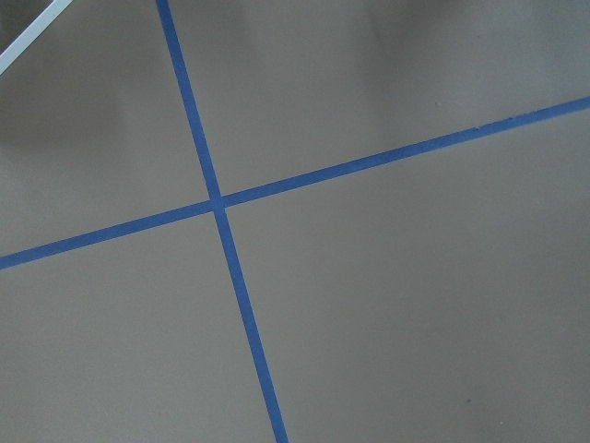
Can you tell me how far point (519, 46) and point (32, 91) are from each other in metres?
0.424

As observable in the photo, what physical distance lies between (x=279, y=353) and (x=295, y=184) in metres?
0.145

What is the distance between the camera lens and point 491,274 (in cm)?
37.0

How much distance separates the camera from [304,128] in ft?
1.212

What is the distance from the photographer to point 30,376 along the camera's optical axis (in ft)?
1.170

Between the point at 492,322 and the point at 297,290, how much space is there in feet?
0.561

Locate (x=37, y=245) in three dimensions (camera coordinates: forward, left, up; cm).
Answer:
(36.0, 21.7, -1.9)

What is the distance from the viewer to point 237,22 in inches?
14.56

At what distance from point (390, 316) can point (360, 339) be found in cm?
3.2

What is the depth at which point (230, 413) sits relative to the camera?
361 millimetres

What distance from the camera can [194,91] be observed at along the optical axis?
367 mm

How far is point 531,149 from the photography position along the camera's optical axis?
375mm

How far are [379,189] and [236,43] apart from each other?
0.176m

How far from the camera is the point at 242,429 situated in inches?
14.20

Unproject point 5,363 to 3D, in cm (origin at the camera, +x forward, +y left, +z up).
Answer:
(35.6, 24.2, -11.7)

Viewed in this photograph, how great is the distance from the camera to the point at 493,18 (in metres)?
0.377

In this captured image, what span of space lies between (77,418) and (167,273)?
142mm

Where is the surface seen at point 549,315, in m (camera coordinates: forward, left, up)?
(0.370, -0.221, -0.080)
